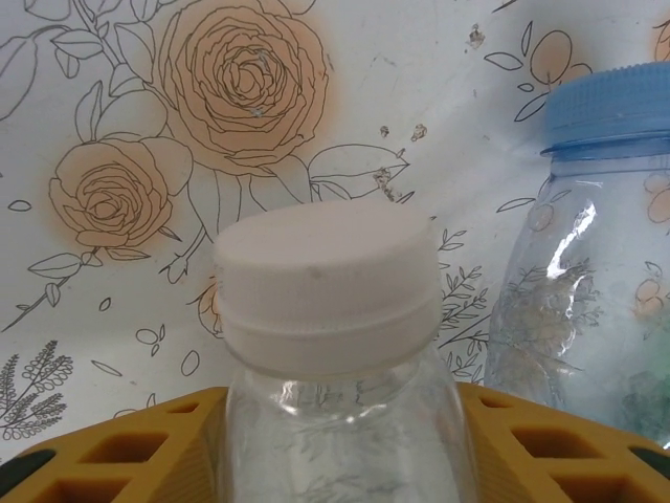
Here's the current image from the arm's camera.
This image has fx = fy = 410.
1. For a grab at the centre of this view, which way would the grab be too far relative to the blue-capped bottle near (580,345), right or left?
left
2. If a depth cutoff kept only the closer of the blue-capped bottle near (580,345) and the blue cap near (624,102), would the blue-capped bottle near (580,345) be cut out?
yes
3. Would the blue-capped bottle near (580,345) appear on the right or left if this photo were shown mirrored?
left
4. Suppose the right side of the image were blacked out. Would the blue cap near (624,102) be hidden?
yes
5. If you counted objects on each side of the photo's vertical midline, which side's count, right or left, would leave out the blue cap near (624,102)?
left
6. Ranked by vertical place in the image, with rank 1 nearest the top edge, which of the blue-capped bottle near (580,345) or the blue cap near (624,102) has the higher-numbered rank?
the blue-capped bottle
